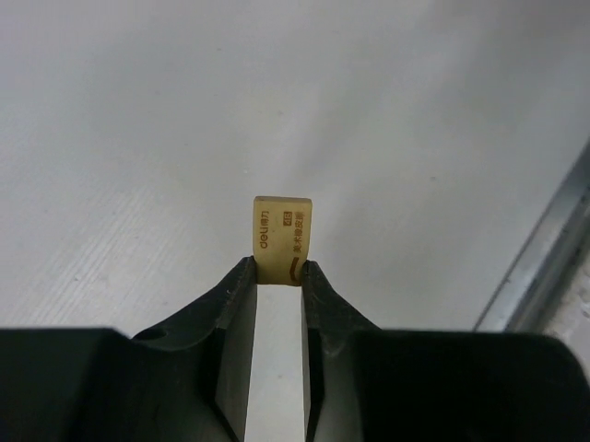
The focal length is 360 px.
(1) Width across the yellowish eraser, please. Use centimetres.
Solution: about 2.1 cm
(2) Need to know how long the yellowish eraser is before moving on. Use centimetres.
Solution: about 3.4 cm
(3) what is distance of the yellowish eraser to the camera
Use centimetres.
Solution: about 13.6 cm
